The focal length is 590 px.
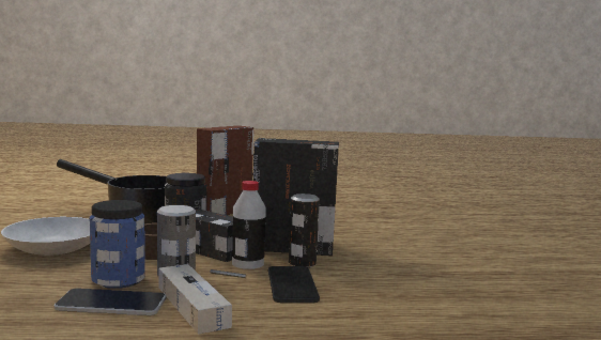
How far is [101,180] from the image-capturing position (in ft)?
4.59

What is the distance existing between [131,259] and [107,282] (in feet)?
0.18

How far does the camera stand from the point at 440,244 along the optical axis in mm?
1308

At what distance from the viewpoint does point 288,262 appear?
3.733ft

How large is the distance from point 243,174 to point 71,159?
0.99m

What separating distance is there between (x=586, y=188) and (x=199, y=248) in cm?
148.5

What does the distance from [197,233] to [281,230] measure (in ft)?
0.55

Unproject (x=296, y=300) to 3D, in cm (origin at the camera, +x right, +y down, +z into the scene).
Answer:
(-0.7, 20.9, 94.0)

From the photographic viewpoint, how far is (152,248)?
1.11 meters

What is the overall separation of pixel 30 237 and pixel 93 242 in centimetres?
30.0

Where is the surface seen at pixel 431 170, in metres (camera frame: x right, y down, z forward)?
(0.502, 0.003, 2.299)

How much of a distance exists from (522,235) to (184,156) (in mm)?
1402

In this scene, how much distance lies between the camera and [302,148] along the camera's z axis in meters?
1.16

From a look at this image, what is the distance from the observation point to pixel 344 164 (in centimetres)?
236.5

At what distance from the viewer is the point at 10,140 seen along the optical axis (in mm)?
2623

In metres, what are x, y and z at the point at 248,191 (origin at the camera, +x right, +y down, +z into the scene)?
(-0.096, 0.040, 1.083)

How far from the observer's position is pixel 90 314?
33.84 inches

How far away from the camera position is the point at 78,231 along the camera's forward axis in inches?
47.91
